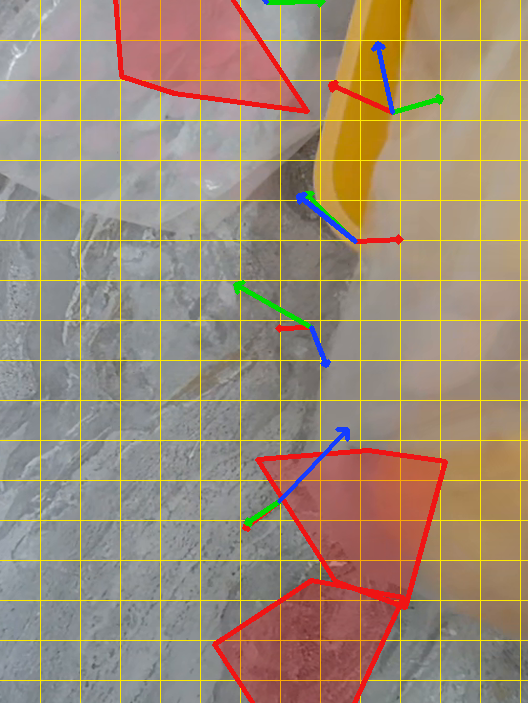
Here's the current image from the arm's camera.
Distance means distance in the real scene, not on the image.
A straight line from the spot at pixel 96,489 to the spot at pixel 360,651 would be 14 cm long.
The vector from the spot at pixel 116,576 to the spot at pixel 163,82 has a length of 29 cm.
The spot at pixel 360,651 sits 29 cm from the camera.
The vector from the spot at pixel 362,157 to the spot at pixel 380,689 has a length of 23 cm.
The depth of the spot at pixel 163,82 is 44 cm.
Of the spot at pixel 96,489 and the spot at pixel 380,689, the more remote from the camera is the spot at pixel 96,489.
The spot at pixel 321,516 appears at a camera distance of 31 cm.
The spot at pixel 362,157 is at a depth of 32 cm.
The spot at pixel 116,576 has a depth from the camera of 33 cm.
